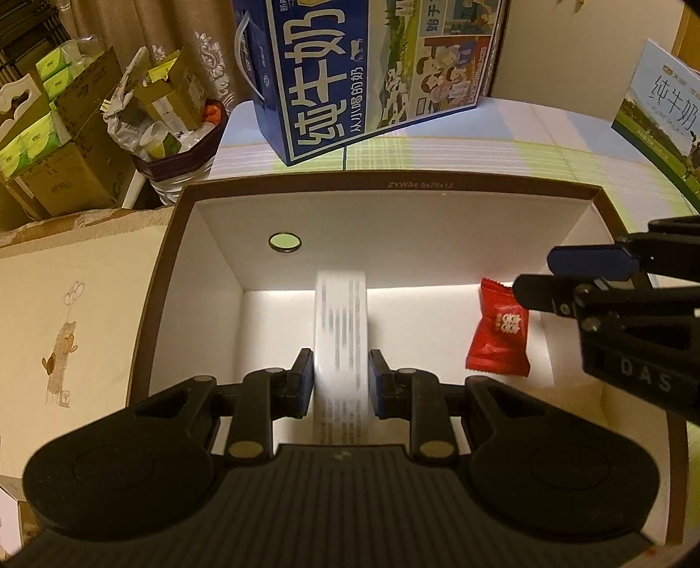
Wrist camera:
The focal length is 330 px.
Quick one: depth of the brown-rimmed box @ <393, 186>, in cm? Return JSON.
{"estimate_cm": 15.4}
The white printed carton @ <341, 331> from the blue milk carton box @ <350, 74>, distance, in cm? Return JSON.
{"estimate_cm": 24.3}
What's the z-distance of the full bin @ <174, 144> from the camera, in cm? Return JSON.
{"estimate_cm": 70.0}
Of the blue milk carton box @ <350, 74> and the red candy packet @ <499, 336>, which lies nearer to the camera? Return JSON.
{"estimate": "red candy packet"}
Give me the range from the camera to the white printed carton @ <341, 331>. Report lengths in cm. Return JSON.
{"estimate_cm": 12.4}
